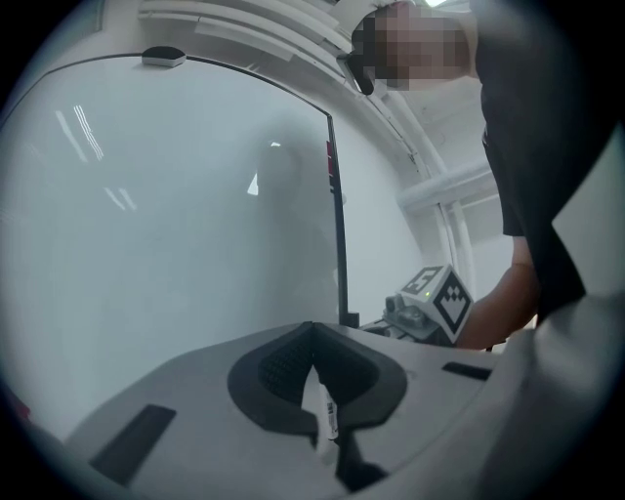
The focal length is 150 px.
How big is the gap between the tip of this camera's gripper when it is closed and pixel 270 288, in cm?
10.2

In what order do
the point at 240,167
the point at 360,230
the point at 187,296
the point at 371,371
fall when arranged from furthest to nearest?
1. the point at 360,230
2. the point at 240,167
3. the point at 187,296
4. the point at 371,371

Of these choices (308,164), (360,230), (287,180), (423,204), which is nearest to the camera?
(287,180)

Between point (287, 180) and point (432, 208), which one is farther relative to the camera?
point (432, 208)

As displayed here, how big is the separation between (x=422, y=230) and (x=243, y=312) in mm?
2069

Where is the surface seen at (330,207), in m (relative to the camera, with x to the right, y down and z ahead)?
(0.036, -0.084, 0.285)

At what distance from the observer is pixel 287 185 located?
238 millimetres

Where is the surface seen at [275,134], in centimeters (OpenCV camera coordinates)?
(-7.4, -23.2, 24.7)

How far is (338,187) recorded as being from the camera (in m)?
0.31

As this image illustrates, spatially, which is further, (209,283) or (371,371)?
(209,283)

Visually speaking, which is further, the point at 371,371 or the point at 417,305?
the point at 417,305

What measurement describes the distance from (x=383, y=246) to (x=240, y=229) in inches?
40.86

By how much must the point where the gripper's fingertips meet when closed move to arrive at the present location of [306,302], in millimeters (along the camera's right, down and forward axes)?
(-18, 26, 104)

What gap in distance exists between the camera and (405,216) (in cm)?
144.3

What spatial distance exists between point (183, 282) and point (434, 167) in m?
2.05

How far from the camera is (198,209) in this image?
155 mm

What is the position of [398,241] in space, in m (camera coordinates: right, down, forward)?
(0.768, -0.072, 1.203)

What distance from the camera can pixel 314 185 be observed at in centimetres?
27.4

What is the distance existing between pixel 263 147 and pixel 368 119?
2.06 metres

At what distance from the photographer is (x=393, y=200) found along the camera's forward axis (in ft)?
4.33

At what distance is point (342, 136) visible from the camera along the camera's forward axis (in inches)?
41.40

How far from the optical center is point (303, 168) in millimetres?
266

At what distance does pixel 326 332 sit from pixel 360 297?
76.7 cm

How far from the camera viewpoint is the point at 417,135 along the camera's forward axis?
119.3 centimetres

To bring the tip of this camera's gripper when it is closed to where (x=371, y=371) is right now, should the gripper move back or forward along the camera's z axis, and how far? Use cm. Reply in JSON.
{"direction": "back", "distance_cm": 6.0}

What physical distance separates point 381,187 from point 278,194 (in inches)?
51.42

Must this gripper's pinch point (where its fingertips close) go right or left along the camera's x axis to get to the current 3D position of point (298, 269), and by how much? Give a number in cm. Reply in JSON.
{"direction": "left", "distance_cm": 2.9}
